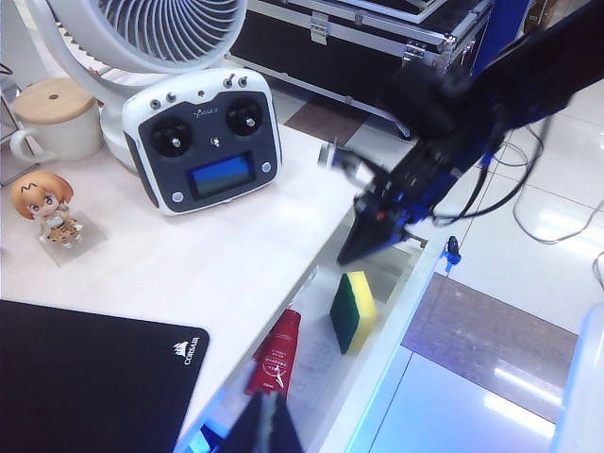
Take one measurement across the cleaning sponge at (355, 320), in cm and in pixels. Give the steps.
Physical size ≈ 9.2 cm
Edge pixels: (342, 277), (363, 345)
Size in pixels = sqrt((363 - 342)^2 + (345 - 277)^2) = 71 px
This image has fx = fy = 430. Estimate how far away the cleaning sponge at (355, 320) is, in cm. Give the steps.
Distance from the camera = focal length * physical size / size in pixels = 430 * 9.2 / 71 = 55.7 cm
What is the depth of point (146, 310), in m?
0.461
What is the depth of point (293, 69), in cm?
200.4
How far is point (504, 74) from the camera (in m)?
0.324
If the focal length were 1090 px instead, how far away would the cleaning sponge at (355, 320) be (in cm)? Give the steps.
Distance from the camera = focal length * physical size / size in pixels = 1090 * 9.2 / 71 = 141.2 cm
